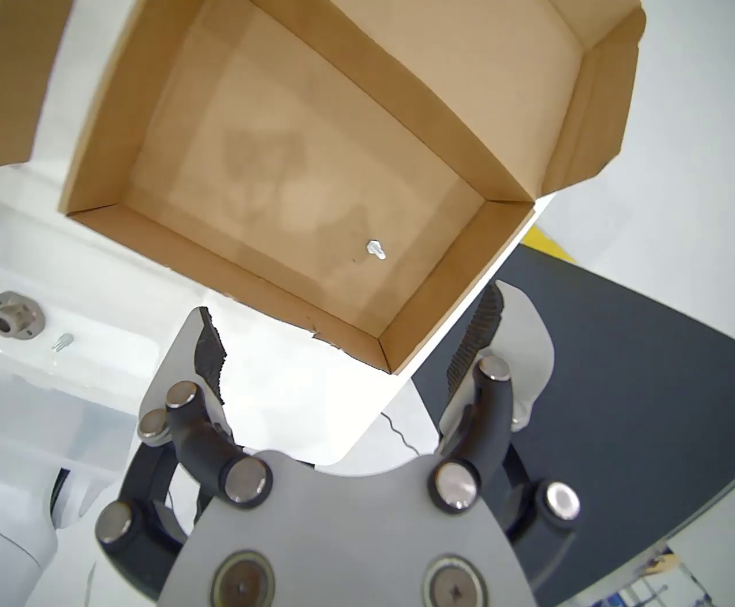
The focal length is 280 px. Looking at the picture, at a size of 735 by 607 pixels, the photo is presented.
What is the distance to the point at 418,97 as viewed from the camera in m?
0.198

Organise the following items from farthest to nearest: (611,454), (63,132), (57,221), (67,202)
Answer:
(611,454) > (57,221) > (63,132) > (67,202)

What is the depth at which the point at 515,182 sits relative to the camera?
0.232m

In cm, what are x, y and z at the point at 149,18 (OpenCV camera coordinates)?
(-13.8, -18.1, 14.6)

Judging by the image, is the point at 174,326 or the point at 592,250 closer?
the point at 174,326

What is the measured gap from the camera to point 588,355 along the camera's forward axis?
74.5 cm

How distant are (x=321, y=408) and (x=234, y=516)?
0.361 meters

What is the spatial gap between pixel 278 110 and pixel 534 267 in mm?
1075

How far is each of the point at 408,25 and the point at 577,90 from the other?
19.4cm

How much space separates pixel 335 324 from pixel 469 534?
265mm

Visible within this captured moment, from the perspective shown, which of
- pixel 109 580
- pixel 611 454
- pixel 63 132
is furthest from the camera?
pixel 109 580

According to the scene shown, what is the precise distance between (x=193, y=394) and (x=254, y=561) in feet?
0.152

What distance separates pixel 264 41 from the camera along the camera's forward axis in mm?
200

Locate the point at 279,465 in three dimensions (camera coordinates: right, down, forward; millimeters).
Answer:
(-20, 36, 61)

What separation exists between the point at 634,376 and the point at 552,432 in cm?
24.0

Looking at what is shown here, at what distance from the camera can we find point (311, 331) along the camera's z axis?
0.264 metres

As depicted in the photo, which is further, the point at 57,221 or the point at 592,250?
the point at 592,250

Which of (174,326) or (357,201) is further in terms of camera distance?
(174,326)

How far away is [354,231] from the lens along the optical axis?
0.938 ft

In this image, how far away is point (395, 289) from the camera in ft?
1.067

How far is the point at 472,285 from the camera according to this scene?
26.5 centimetres

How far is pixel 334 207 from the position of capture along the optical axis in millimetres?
271

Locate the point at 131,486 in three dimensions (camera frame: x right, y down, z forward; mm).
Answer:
(-62, 48, 67)
